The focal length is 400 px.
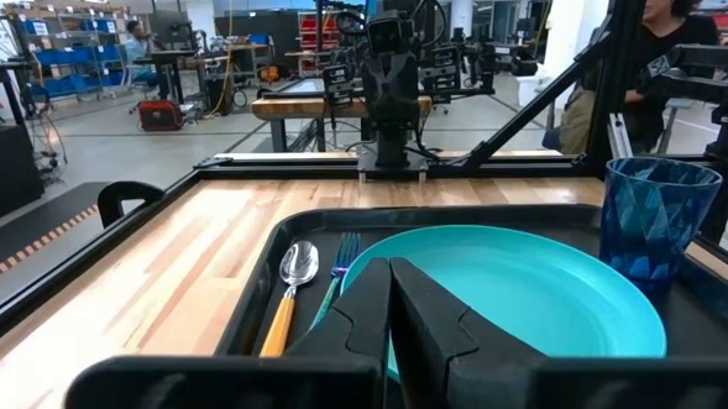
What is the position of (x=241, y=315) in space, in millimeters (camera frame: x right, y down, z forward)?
(-106, 97, 344)

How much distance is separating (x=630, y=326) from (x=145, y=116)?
556.5 centimetres

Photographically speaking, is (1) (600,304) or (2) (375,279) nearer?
(2) (375,279)

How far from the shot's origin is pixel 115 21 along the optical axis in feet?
16.428

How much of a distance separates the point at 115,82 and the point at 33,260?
404.5 centimetres

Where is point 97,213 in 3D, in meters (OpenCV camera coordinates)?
(-1.848, 0.060, 2.705)

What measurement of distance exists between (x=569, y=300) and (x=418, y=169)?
1.262ft

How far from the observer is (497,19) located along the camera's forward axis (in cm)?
471.0

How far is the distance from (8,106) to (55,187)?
115.8cm

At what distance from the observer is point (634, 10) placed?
60.8cm

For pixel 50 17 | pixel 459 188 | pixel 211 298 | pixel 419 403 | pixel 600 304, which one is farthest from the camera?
pixel 50 17

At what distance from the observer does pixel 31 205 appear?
2883mm

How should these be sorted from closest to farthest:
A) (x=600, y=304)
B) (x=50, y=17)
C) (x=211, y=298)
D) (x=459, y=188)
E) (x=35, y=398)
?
1. (x=35, y=398)
2. (x=600, y=304)
3. (x=211, y=298)
4. (x=459, y=188)
5. (x=50, y=17)

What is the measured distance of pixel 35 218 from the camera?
2671 millimetres

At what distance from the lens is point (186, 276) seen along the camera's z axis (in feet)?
1.446

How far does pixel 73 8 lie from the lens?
4.733 metres

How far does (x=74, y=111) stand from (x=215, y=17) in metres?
2.482

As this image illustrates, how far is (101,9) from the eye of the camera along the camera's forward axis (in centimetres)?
483.9

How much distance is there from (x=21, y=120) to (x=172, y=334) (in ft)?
14.104

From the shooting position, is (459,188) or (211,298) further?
(459,188)

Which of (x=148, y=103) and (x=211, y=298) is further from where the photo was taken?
(x=148, y=103)

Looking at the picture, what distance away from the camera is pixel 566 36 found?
441.8cm

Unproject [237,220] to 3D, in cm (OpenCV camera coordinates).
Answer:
(-18.3, 2.3, 57.7)
